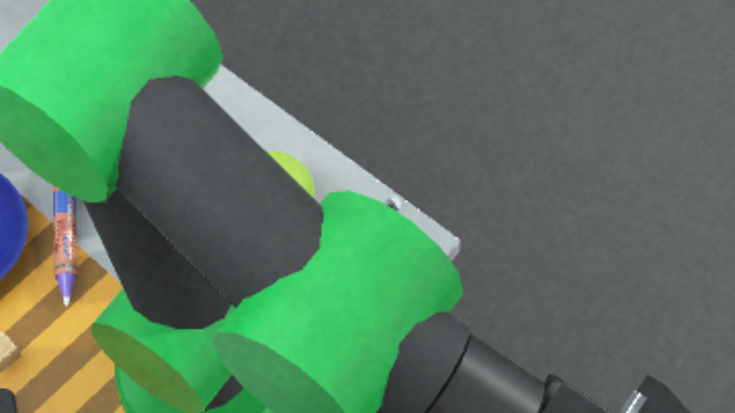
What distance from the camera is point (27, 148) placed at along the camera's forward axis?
3.656 feet

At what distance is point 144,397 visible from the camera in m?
1.45

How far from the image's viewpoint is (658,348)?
2.20 metres

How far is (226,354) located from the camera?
3.564 feet

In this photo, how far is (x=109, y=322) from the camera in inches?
51.78

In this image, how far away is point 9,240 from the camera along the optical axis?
1534 millimetres

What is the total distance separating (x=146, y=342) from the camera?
51.11 inches

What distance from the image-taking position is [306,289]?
1.04 m
